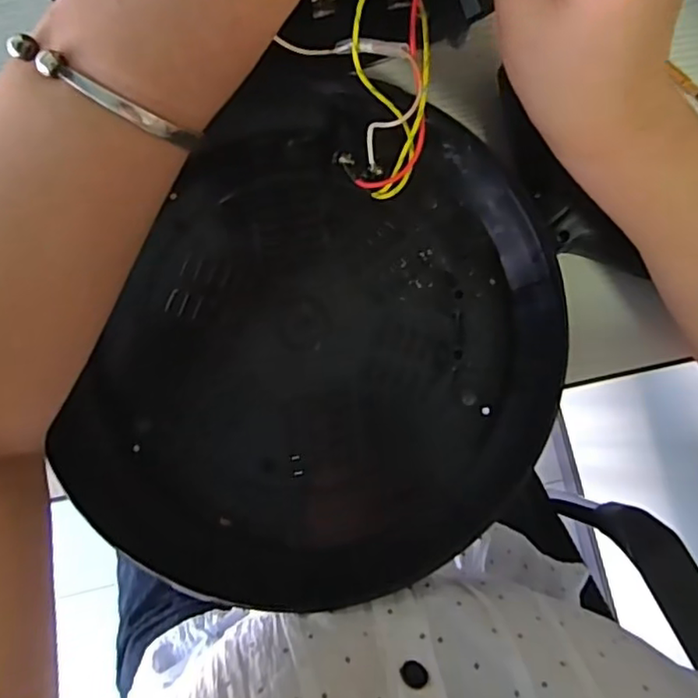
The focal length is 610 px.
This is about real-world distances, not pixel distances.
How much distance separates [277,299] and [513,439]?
140 mm

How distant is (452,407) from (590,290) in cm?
10.4

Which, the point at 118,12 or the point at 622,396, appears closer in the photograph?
the point at 118,12

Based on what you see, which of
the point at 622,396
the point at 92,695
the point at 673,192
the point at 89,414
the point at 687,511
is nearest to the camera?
the point at 673,192

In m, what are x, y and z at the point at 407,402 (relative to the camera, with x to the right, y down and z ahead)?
(0.031, 0.026, 0.318)

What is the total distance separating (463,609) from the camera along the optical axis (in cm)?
27.4

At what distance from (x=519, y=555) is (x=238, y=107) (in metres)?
0.39

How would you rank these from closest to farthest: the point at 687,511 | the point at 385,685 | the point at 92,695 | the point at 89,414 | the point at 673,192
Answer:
the point at 673,192, the point at 385,685, the point at 89,414, the point at 92,695, the point at 687,511

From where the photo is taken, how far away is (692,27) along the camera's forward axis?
352mm

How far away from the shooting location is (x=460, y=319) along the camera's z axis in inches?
12.77

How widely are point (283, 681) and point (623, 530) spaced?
32.1cm

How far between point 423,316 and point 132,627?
0.38 meters

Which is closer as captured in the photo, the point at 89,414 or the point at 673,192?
the point at 673,192

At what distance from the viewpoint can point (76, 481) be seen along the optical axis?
0.944ft

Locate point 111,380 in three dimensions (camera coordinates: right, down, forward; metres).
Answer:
(-0.121, 0.014, 0.320)

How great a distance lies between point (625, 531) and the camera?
1.517 feet

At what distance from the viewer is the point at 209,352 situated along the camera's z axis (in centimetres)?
32.5

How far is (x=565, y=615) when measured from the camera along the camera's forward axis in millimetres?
283

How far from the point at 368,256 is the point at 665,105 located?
6.28 inches

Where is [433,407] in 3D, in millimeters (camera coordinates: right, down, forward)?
(44, 29, 317)

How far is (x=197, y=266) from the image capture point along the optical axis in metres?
0.33

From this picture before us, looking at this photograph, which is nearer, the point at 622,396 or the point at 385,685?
the point at 385,685

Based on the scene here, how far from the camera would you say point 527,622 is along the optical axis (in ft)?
0.89
